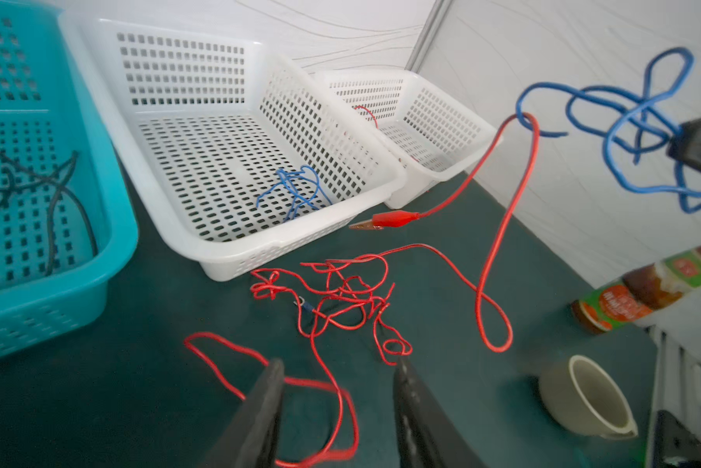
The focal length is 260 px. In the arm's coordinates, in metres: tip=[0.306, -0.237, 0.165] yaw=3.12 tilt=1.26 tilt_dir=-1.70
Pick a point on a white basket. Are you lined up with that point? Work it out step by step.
White basket: pixel (215, 112)
Going straight down, the gripper lands at: (270, 442)
Gap right in the image ~ -0.156 m
Gap up in the image ~ 0.393 m
Image right, in the arm's axes = (cos(yaw), sin(yaw)) = (cos(3.12), sin(3.12)) = (-1.000, 0.022)
Image up, in the arm's axes = (-sin(yaw), cos(yaw)) = (-0.022, -1.000)
Move = gap right * image right + gap up * image up = -0.156 * (-1.000, 0.022) + 0.393 * (-0.022, -1.000) = (0.147, -0.396) m
New position = tip + move = (0.306, -0.237) + (0.147, -0.396) = (0.453, -0.633) m
Length of the move = sqrt(0.147**2 + (-0.396)**2) = 0.422 m
Lined up (within 0.02 m)? 0.422 >= 0.02, so no
